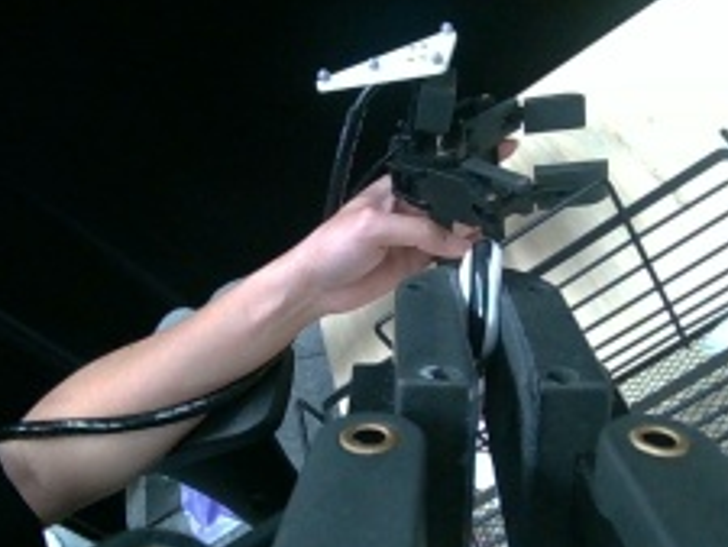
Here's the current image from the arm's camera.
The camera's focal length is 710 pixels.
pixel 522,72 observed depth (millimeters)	1230
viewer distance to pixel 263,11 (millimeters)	1116
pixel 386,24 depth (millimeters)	1149
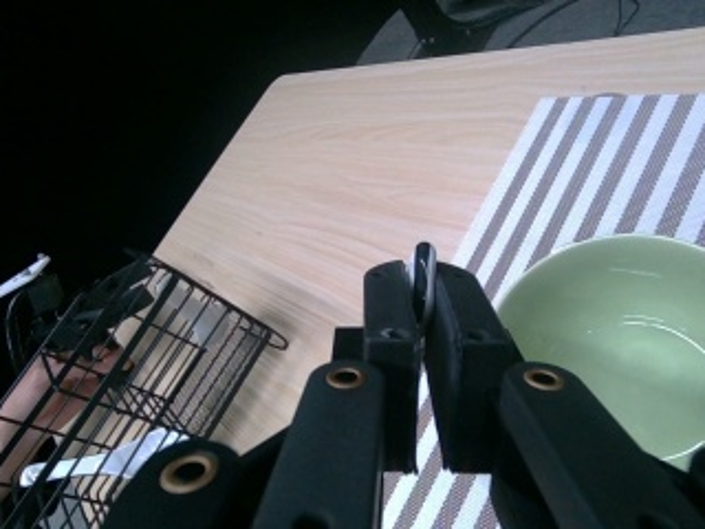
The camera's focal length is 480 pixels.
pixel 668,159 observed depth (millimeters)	307
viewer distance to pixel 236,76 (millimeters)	1396
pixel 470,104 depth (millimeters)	456
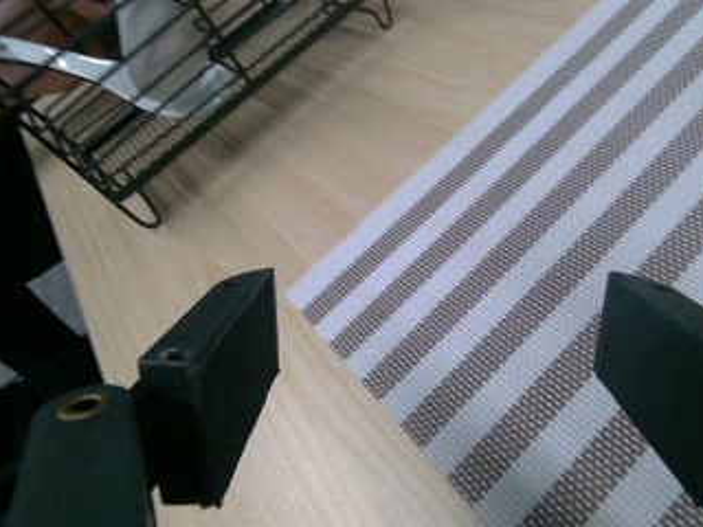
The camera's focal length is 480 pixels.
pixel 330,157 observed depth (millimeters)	256
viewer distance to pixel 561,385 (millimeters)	140
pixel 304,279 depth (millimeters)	212
